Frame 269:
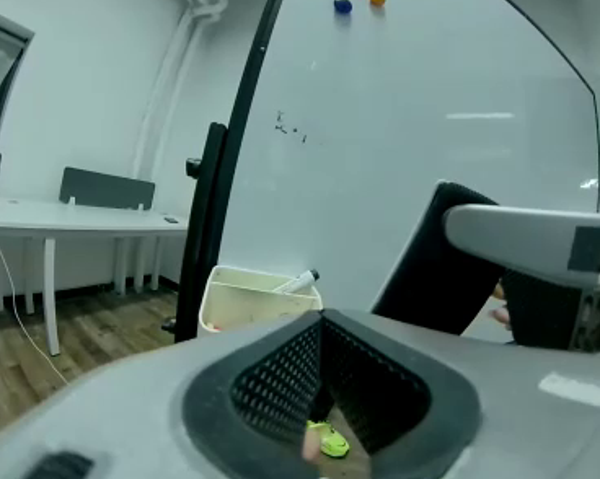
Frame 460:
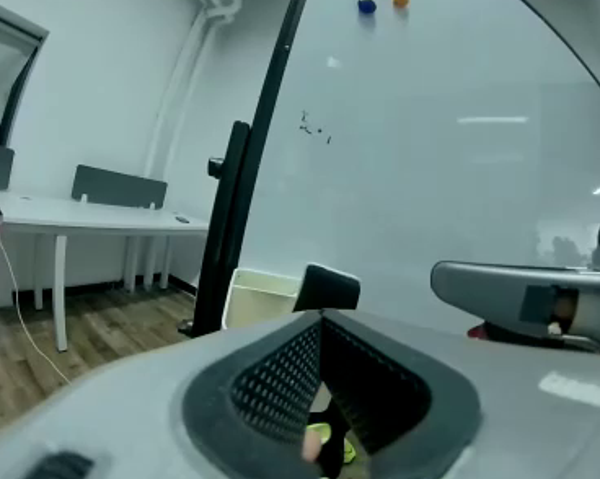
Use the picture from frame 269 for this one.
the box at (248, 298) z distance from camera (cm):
26.1
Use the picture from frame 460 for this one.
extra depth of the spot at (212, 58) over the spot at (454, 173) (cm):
166.4
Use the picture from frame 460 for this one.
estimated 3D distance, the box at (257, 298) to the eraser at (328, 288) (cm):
7.5
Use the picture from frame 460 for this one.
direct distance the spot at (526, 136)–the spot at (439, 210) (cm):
27.6
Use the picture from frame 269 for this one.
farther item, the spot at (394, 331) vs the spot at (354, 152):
spot at (354, 152)
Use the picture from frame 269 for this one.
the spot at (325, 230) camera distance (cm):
31.5
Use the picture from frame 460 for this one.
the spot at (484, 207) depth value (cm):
33.9
